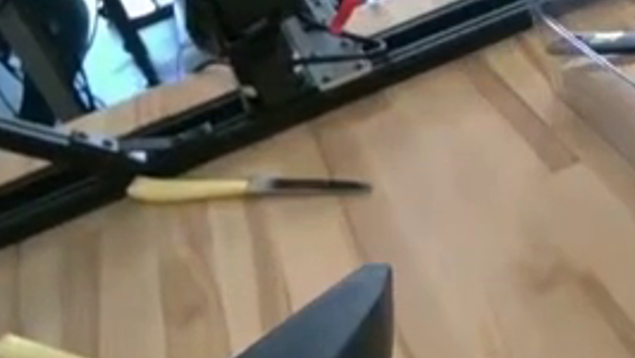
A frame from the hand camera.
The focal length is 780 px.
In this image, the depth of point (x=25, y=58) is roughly 166.3 centimetres.
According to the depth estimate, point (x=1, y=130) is 65.4 centimetres from the camera.
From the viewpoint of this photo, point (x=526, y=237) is 48.7 centimetres away.
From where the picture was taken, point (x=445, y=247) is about 50.9 centimetres away.
